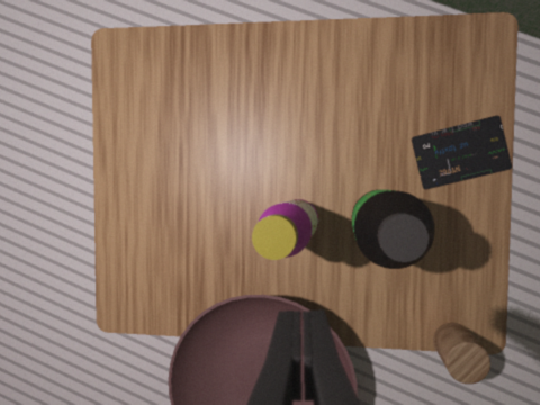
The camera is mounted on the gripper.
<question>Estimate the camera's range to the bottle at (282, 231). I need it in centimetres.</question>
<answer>Somewhere near 24.3 cm.</answer>
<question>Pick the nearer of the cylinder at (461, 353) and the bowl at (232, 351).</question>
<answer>The cylinder is nearer the lens.</answer>
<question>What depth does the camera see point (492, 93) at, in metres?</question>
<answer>It's roughly 0.331 m from the lens.</answer>
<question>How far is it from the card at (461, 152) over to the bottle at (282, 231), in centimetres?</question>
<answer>My estimate is 21.3 cm.</answer>
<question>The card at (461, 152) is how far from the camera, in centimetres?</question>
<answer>About 33.8 cm.</answer>
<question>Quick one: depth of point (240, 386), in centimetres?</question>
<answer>Maybe 39.1 cm.</answer>
